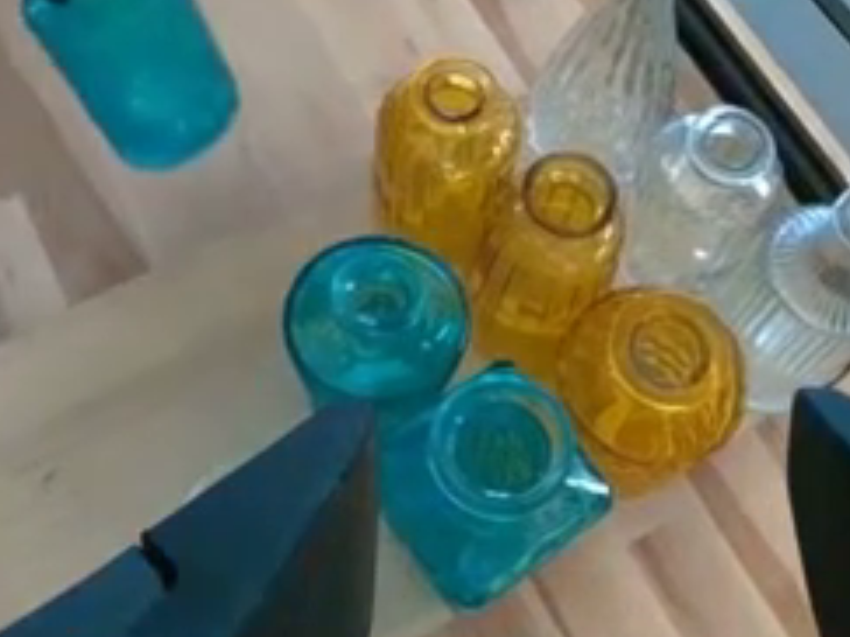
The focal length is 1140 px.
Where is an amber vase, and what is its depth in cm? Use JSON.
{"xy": [540, 278], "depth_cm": 43.3}
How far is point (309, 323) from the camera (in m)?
0.415
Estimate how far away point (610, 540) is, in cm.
52.4
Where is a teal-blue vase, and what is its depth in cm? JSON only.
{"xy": [127, 40], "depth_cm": 44.8}
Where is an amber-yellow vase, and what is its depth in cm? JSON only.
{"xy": [648, 376], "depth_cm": 40.7}
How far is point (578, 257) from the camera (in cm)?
42.3
